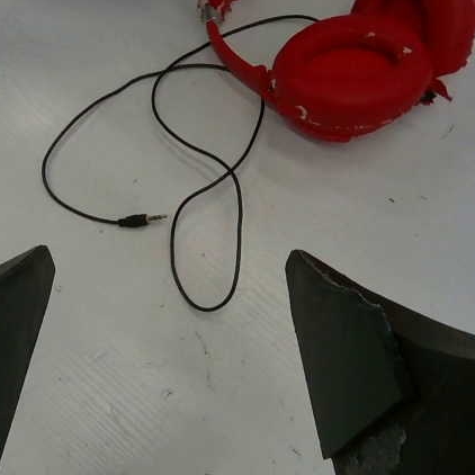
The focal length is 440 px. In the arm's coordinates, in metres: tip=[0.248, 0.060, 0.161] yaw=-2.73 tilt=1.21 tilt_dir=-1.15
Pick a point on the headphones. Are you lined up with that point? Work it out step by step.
Headphones: at (358, 69)
Spot straight below the gripper: (185, 309)
Gap right in the image ≈ 0.109 m
Gap up in the image ≈ 0.140 m
Image right, in the arm's axes = (cos(yaw), sin(yaw)) = (cos(-2.73), sin(-2.73)) = (-0.916, -0.400)
Image up, in the arm's axes = (-sin(yaw), cos(yaw)) = (0.400, -0.916)
Move = gap right · image right + gap up · image up = 0.109 · (-0.916, -0.400) + 0.140 · (0.400, -0.916) = (-0.044, -0.172) m
Target = tip + move = (0.248, 0.060) + (-0.044, -0.172) = (0.204, -0.112) m
Length of the move = √((-0.044)² + (-0.172)²) = 0.178 m
Lined up (within 0.02 m)? 0.178 ≥ 0.02, so no
